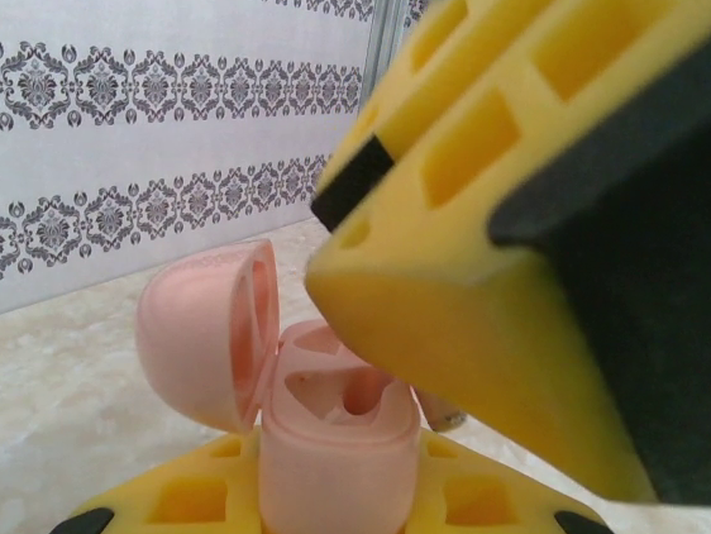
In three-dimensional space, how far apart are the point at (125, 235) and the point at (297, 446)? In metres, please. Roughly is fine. Around 0.54 m
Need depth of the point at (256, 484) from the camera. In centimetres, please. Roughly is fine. Around 7 cm
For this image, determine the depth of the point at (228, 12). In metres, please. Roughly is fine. Around 0.55 m
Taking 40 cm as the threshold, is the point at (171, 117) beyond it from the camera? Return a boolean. True
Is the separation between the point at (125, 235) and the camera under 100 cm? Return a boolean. True
